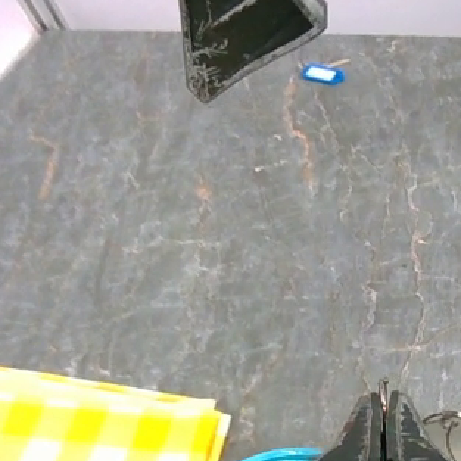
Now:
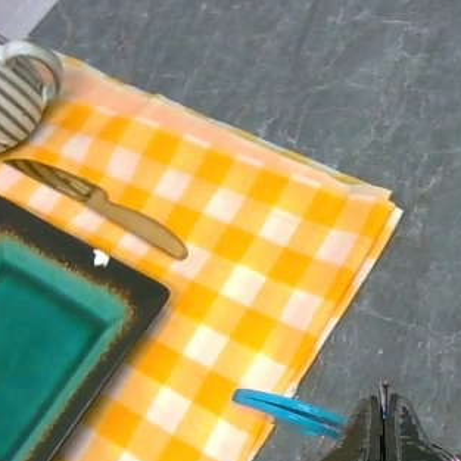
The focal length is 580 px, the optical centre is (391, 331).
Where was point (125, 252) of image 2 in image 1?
out of view
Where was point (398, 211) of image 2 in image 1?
[226, 417]
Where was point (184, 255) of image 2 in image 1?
out of view
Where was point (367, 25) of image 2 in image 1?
[163, 249]
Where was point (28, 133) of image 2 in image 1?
out of view
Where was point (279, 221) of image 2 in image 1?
[103, 458]
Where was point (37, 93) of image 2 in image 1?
out of view
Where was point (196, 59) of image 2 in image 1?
out of view
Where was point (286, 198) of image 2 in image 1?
[107, 432]
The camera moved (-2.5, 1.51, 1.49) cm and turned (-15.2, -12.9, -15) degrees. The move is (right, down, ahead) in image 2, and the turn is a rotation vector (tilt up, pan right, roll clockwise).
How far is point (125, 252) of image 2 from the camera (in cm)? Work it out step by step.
In image 1: out of view, so can't triangulate
Estimated depth: about 44.1 cm
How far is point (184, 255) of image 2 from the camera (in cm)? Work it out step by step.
In image 1: out of view, so can't triangulate
Estimated depth: about 42.9 cm
